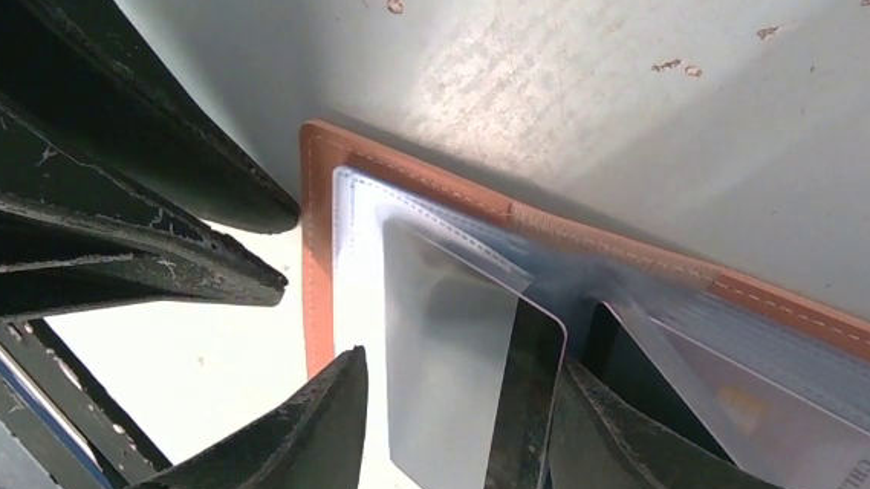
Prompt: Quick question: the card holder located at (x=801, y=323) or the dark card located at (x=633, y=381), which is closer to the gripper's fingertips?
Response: The dark card

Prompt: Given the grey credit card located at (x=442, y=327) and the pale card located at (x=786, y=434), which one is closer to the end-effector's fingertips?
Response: The grey credit card

